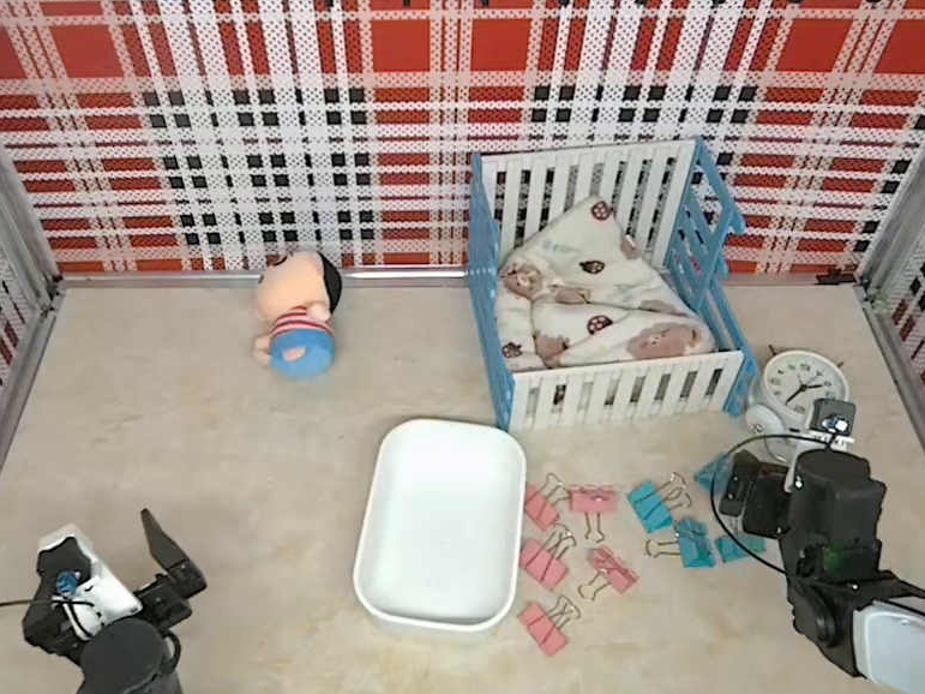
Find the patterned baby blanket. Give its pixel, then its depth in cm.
(577, 293), 119.2 cm
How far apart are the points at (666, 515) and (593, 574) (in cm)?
10.7
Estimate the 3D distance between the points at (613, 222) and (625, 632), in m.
0.53
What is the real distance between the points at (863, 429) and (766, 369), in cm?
14.3
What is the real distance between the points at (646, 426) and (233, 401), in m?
0.51
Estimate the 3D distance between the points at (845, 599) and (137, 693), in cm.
51.7
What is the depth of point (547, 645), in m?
0.90
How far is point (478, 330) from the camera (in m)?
1.18
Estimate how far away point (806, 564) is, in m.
0.72
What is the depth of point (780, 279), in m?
1.27
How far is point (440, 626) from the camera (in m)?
0.87
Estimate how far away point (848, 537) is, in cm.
69.1
